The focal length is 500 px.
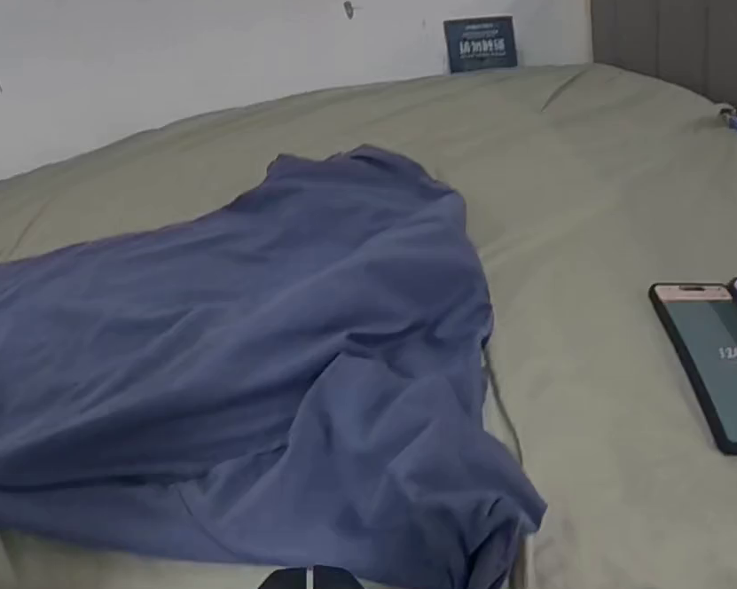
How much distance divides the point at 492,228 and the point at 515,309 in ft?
0.40

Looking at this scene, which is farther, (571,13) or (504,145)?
(571,13)

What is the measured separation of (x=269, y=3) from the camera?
3.557 ft

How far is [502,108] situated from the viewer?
0.77 m

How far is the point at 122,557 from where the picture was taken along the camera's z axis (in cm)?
23.7

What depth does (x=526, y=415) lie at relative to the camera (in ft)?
0.97

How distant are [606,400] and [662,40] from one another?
0.83 m

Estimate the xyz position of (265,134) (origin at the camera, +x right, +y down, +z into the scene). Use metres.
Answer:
(-0.175, -0.285, 0.852)

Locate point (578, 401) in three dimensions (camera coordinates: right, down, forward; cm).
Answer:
(13.5, 6.4, 29.9)

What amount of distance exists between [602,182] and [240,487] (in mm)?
477

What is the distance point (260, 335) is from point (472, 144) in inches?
18.08

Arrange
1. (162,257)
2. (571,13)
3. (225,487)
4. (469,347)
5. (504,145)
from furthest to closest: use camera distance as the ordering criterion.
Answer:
(571,13) → (504,145) → (162,257) → (469,347) → (225,487)

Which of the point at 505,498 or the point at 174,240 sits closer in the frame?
the point at 505,498

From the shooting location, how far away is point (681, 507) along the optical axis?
22.9 cm

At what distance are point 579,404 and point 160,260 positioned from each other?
1.372ft

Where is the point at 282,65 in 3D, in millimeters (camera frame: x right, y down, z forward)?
(-199, -577, 1172)

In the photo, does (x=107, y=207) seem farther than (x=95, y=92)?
No

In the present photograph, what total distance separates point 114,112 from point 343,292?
117.9cm

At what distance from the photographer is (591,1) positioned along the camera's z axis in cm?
101.4

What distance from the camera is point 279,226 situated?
501 mm

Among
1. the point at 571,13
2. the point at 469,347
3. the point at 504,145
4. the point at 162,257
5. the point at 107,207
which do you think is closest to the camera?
the point at 469,347

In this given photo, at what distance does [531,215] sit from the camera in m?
0.48

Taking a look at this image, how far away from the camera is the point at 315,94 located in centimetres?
109.1
